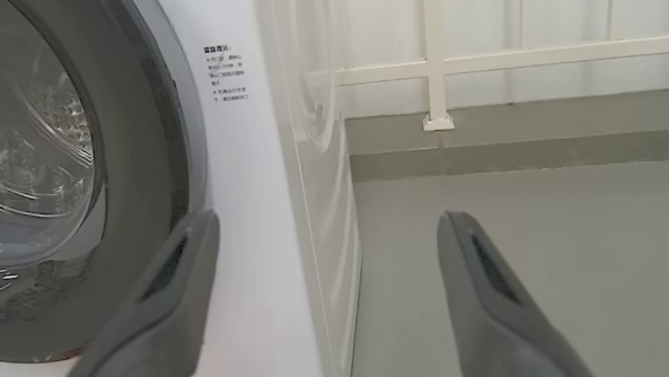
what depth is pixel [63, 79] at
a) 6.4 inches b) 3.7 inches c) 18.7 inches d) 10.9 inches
c)
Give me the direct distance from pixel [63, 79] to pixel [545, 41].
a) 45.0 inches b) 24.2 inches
a)
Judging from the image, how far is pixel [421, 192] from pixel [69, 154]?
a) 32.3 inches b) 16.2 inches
a)
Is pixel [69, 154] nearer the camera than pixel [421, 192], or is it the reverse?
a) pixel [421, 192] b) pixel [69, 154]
b)
